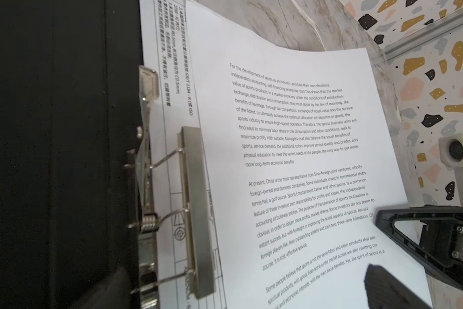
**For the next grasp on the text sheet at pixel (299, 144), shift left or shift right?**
right

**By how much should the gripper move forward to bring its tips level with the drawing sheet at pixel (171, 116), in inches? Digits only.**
2.5

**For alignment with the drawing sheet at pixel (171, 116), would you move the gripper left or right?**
left

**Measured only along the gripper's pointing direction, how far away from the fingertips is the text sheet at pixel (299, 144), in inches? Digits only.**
5.0

